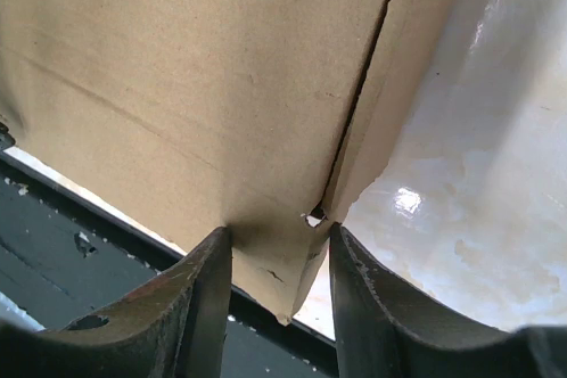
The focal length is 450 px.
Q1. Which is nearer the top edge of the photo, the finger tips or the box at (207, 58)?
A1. the box at (207, 58)

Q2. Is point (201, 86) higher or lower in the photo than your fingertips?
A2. higher

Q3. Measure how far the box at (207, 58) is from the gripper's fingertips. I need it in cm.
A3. 6.1

